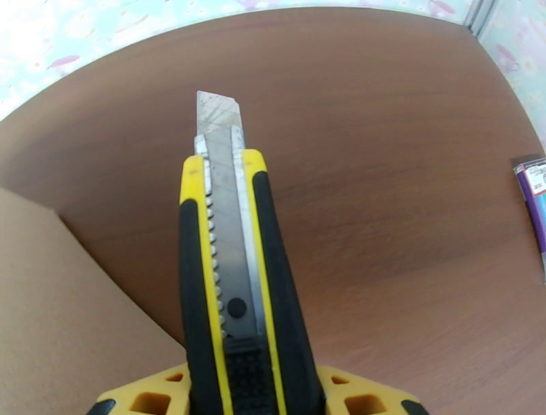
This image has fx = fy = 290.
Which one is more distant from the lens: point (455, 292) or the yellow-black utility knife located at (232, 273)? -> Point (455, 292), it's more distant.
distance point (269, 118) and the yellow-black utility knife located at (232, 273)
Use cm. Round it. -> Roughly 20 cm.
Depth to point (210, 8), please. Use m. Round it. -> 0.31 m or so.
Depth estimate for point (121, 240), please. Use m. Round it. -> Maybe 0.23 m.
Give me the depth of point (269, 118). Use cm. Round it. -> Its depth is about 24 cm.
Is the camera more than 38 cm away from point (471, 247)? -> no
